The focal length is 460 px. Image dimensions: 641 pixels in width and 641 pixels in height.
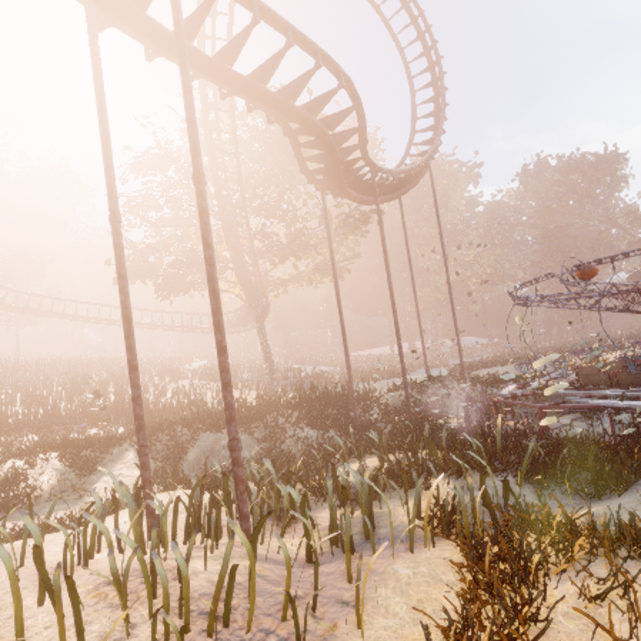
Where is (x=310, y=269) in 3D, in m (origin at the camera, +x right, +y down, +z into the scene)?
(-0.54, -3.86, 35.01)

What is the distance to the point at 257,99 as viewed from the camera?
33.3 ft

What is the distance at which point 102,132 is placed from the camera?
8.53m

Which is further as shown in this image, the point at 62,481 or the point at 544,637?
the point at 62,481

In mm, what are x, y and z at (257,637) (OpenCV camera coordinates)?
(-592, 3108, 4474)

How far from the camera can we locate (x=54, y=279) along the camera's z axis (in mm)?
80711

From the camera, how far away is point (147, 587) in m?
4.77

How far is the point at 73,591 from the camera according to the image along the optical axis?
4.23 meters

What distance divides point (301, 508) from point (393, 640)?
216cm

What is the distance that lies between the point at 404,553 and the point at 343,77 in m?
10.5

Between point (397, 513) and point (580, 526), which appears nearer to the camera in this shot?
point (580, 526)

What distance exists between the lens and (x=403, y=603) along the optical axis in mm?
4833

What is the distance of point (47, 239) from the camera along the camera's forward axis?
73154mm

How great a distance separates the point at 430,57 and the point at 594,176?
4736 centimetres

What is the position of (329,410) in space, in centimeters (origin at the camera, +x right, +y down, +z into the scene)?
(44, 365, 1843)

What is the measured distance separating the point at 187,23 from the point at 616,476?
11.1 m

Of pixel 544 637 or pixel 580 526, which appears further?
pixel 580 526

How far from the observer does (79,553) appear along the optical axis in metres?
6.41

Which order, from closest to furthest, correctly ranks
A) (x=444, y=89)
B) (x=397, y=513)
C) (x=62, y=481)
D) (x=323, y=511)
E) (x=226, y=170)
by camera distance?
(x=397, y=513)
(x=323, y=511)
(x=62, y=481)
(x=226, y=170)
(x=444, y=89)

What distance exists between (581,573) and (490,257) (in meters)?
76.7

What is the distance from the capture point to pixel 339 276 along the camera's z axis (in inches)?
1347

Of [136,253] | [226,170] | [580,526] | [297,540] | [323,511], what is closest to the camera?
[580,526]

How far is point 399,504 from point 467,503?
1456mm
